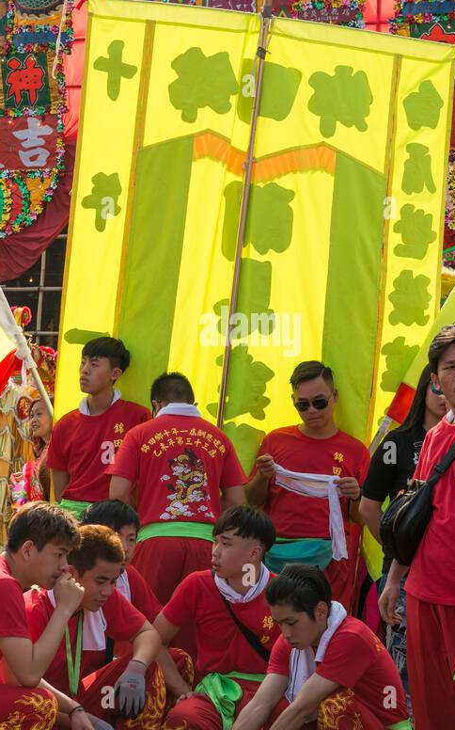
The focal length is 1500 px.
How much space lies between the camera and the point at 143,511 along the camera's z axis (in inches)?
197

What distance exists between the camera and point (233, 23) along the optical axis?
594 cm

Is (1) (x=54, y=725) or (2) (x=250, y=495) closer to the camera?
(1) (x=54, y=725)

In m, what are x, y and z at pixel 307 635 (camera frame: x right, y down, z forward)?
(0.21, 0.72, 3.98)

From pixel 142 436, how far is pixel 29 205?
26.5 ft

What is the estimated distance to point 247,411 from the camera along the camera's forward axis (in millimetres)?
5705

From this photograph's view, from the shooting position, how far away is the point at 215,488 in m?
5.03

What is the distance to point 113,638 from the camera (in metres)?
4.36

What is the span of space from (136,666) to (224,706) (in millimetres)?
371

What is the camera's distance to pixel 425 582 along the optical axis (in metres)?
3.80

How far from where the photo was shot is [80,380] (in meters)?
5.50

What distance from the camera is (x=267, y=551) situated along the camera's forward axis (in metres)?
4.62

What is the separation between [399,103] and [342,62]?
0.90ft

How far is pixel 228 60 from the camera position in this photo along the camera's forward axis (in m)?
5.94

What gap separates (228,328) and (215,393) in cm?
25

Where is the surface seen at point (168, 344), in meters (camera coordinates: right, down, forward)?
(-0.23, -0.08, 5.78)

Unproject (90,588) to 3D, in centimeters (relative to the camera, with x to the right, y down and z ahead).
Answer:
(-38, 62, 415)

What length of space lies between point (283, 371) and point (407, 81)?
1.25 metres

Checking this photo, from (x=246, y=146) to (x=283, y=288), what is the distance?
585 mm

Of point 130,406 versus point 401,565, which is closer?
point 401,565

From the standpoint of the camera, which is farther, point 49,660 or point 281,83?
point 281,83
